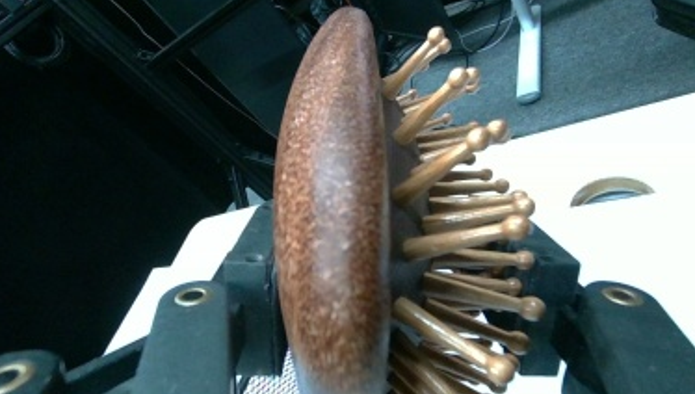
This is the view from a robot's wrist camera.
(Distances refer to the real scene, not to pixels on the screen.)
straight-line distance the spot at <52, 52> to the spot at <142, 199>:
1.6 feet
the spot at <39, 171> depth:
3.7 feet
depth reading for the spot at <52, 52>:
3.9 feet
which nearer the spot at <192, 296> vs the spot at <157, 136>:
The spot at <192, 296>
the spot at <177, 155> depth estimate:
4.9 feet
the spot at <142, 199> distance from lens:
4.4 feet
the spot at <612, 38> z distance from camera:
4.0 feet
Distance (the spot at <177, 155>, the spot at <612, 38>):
4.9 feet
